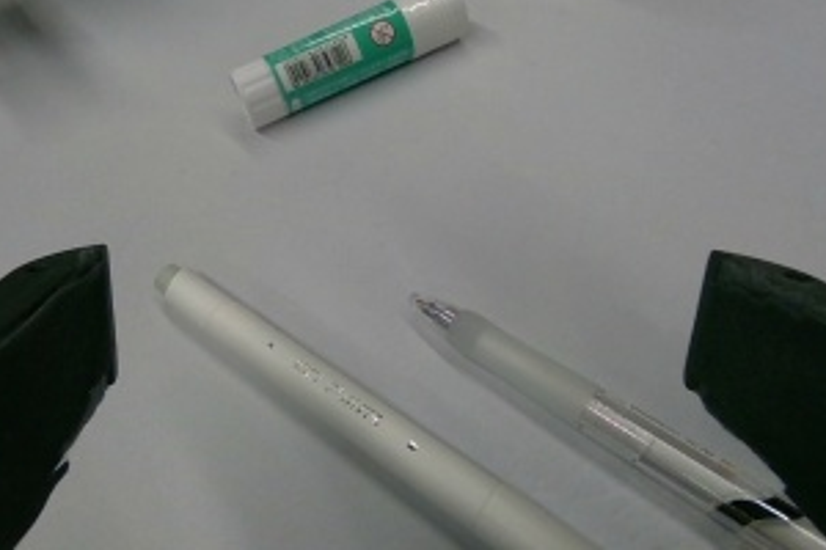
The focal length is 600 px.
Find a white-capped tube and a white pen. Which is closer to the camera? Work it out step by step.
White-capped tube: at (414, 23), depth ≈ 23.7 cm
White pen: at (744, 507), depth ≈ 12.4 cm
Compare the depths: 12.4 < 23.7
Closer: white pen
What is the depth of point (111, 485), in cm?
15.9
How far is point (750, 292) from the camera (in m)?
0.076
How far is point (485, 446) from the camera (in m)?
0.144
